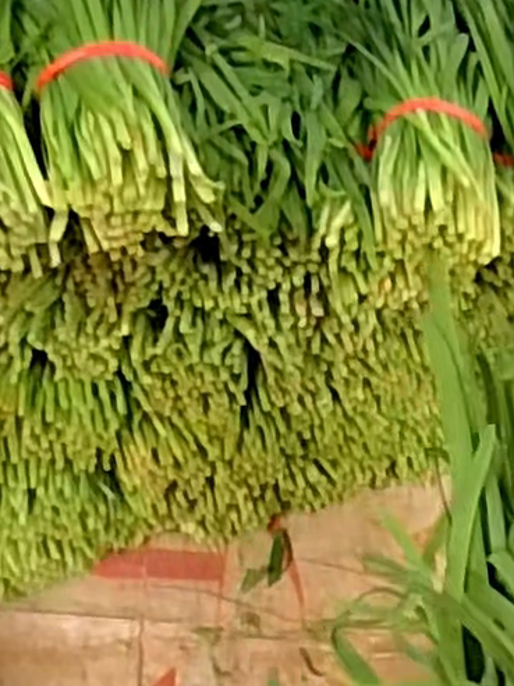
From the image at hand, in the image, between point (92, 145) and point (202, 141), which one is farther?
point (202, 141)

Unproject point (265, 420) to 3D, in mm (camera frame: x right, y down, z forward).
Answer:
(7, 68, 824)

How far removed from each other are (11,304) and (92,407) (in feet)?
0.382

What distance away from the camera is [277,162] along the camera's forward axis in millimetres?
688

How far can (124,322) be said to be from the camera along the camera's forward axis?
772mm

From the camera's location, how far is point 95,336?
77.0cm

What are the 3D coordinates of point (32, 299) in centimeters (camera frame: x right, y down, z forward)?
(-17.4, -3.3, 73.8)

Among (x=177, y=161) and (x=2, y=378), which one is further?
(x=2, y=378)

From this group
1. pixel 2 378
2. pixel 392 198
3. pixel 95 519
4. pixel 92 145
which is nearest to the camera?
pixel 92 145

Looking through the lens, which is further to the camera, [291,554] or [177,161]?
[291,554]

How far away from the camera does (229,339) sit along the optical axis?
2.511 ft

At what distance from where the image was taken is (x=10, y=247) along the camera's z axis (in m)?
0.605

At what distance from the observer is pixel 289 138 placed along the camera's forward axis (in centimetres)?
69.2

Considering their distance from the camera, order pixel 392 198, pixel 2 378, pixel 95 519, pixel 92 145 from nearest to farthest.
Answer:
pixel 92 145
pixel 392 198
pixel 2 378
pixel 95 519

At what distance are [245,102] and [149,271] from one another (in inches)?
6.19

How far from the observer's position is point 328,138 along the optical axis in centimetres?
70.6

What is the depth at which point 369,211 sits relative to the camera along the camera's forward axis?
0.688 m

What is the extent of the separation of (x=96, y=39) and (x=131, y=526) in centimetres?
43.9

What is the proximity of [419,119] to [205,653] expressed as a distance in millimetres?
488

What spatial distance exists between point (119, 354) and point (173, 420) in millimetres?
72

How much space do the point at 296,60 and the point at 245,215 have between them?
0.154m

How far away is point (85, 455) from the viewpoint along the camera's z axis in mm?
796

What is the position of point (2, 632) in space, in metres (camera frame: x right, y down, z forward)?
(-0.232, 0.263, 0.844)
